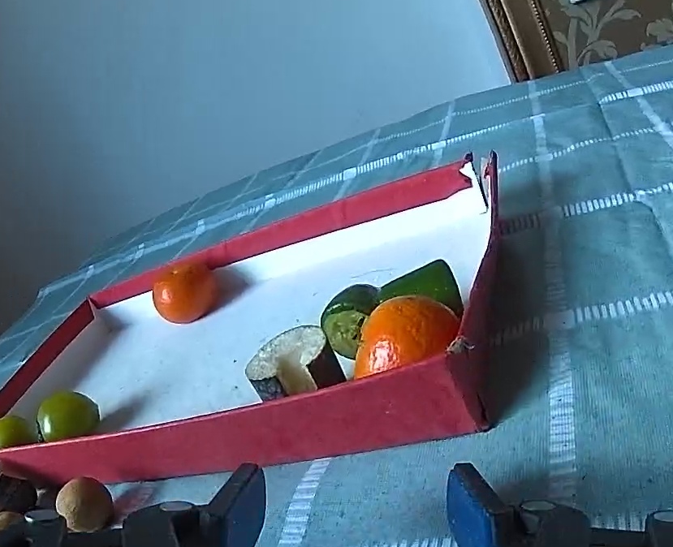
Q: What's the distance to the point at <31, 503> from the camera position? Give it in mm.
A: 270
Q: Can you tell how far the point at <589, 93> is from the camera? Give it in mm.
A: 505
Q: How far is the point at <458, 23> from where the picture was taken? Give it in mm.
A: 877
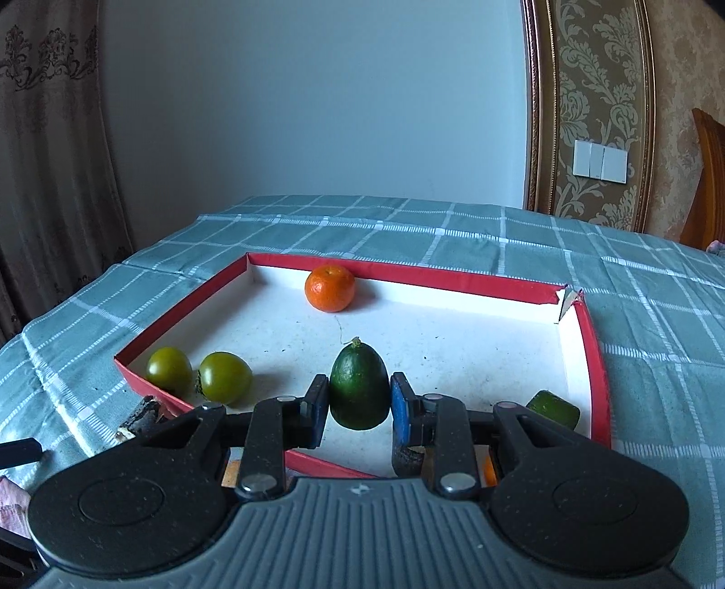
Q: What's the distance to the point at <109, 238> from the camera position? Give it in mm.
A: 915
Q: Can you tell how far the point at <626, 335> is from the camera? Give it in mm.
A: 238
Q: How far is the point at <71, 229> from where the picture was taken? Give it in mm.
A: 742
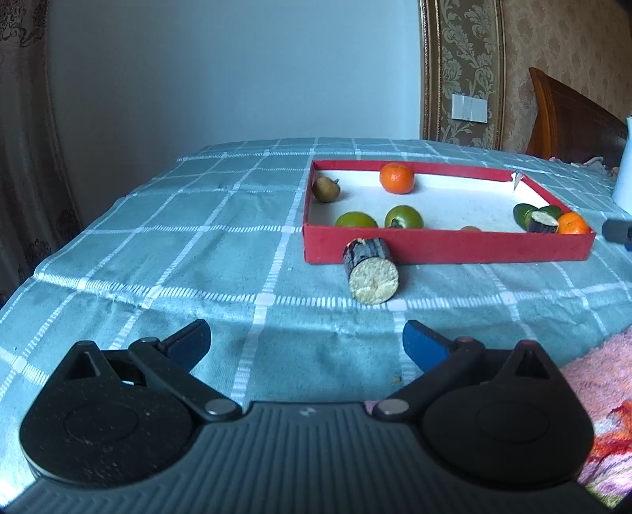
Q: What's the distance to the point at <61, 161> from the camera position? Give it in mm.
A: 703
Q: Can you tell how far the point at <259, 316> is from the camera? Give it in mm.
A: 185
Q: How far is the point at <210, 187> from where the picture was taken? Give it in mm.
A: 404
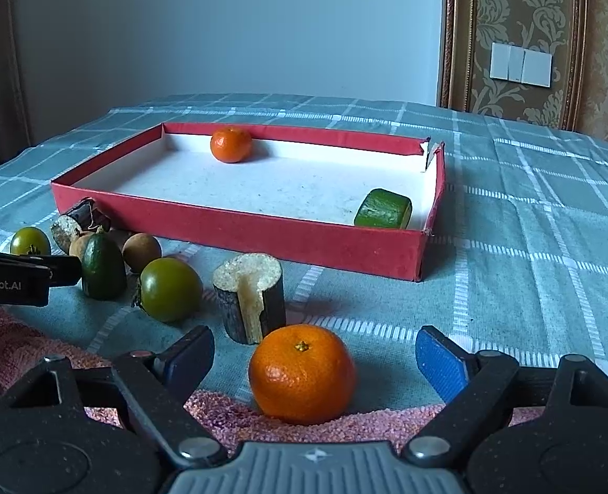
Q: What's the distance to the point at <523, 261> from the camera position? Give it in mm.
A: 248
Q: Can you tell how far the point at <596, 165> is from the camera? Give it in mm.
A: 435
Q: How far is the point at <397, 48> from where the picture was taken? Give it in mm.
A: 855
